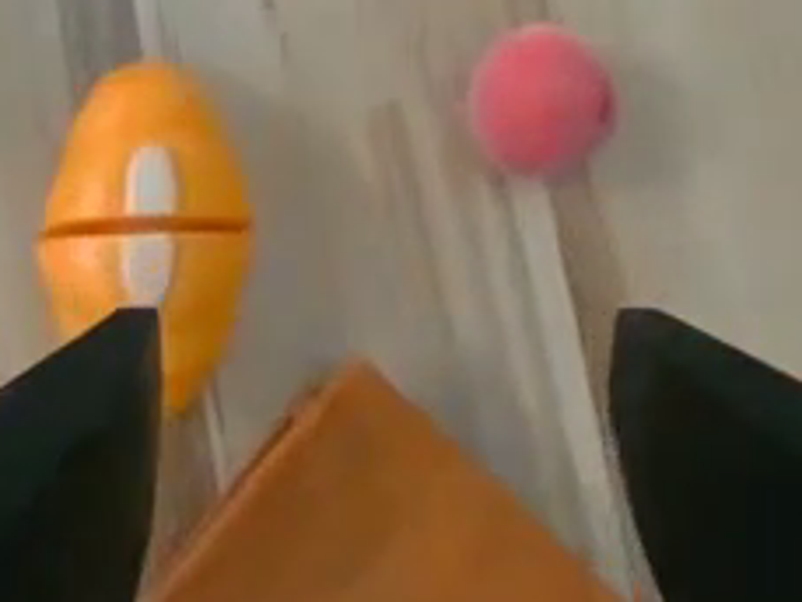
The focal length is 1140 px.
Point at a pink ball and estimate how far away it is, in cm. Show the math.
Position in the image: (544, 96)
Opposite edges: (486, 154), (590, 50)
Span in pixels = sqrt((590 - 486)^2 + (154 - 50)^2) = 147 px
True span ≈ 3.2 cm
Depth = focal length * true span / span in pixels = 1140 * 3.2 / 147 = 24.8 cm
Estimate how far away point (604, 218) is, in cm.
26.5
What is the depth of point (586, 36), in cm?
27.2
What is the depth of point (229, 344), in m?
0.246
